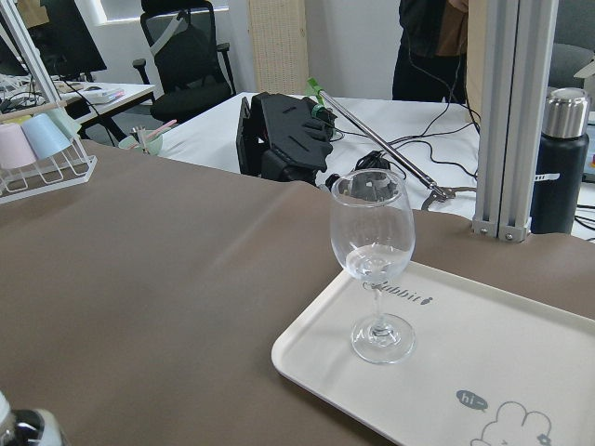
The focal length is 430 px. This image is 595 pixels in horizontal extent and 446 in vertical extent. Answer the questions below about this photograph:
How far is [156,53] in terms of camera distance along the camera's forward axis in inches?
119.28

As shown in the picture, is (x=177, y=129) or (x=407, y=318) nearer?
(x=407, y=318)

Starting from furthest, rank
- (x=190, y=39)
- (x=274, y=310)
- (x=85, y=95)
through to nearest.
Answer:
(x=190, y=39) > (x=85, y=95) > (x=274, y=310)

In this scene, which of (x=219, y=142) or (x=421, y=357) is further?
(x=219, y=142)

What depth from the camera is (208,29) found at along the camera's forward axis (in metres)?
3.060

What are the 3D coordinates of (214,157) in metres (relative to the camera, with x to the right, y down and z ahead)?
(-0.244, -0.186, 1.244)

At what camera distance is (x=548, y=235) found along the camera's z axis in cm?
55.8

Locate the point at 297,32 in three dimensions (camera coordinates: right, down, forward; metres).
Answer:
(-0.010, -1.144, 2.605)

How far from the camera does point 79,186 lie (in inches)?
38.81

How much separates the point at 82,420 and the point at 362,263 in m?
0.349

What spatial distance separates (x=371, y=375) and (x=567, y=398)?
0.177 m

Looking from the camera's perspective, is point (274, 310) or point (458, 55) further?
point (458, 55)

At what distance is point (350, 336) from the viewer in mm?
488

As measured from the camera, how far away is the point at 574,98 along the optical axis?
0.581m

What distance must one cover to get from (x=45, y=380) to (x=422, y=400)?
438mm

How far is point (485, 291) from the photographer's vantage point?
19.70 inches

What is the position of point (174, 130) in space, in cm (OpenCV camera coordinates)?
(-43.6, -32.0, 150.9)

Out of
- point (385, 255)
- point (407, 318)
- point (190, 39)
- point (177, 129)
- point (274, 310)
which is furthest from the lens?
point (190, 39)

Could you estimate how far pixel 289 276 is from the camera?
59.5 cm

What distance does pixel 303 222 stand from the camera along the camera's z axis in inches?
27.55

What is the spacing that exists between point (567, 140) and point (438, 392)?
1.377 ft

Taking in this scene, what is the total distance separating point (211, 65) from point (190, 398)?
9.953 ft

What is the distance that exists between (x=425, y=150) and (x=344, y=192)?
746mm
